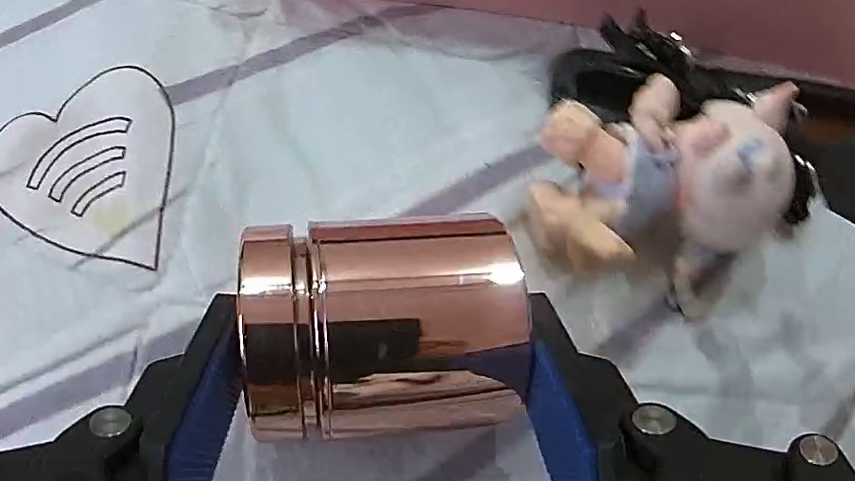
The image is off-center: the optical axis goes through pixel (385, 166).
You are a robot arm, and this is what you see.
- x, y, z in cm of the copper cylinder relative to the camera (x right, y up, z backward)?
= [-0.1, -2.8, -9.5]
